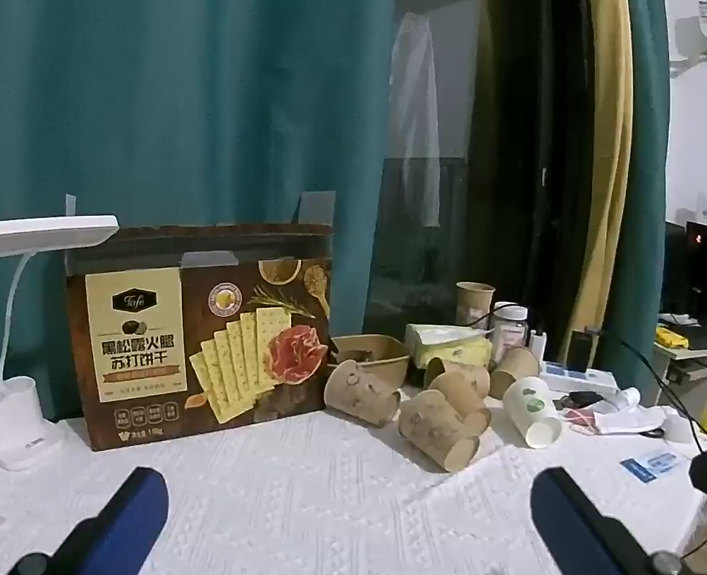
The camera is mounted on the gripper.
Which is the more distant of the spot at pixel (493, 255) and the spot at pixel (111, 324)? spot at pixel (493, 255)
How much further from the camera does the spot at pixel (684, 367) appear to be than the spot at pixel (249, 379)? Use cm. 58.9
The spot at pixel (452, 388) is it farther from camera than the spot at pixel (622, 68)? no
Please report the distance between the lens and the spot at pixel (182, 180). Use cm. 55.6
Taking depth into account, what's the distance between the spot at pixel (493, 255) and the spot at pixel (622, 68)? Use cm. 75.4
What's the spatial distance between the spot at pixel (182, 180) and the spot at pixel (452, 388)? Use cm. 46.8
